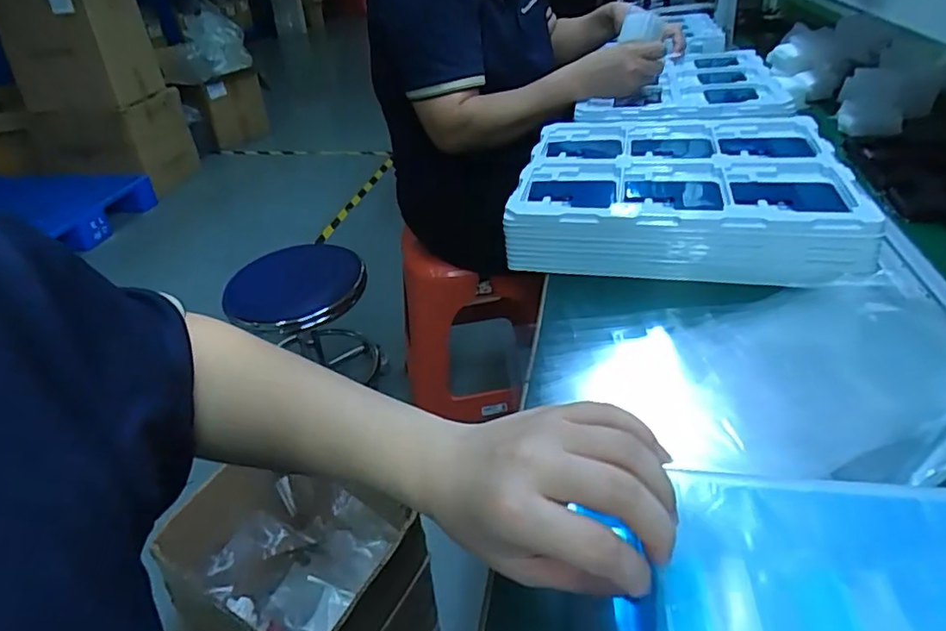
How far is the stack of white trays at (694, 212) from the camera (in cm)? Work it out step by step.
Endpoints: (503, 215), (885, 215)
Real span ≈ 42.5 cm
Apparent span = 885 - 503 = 382 px
Focal length ≈ 580 px
Distance from the camera = focal length * real span / apparent span = 580 * 42.5 / 382 = 64.5 cm
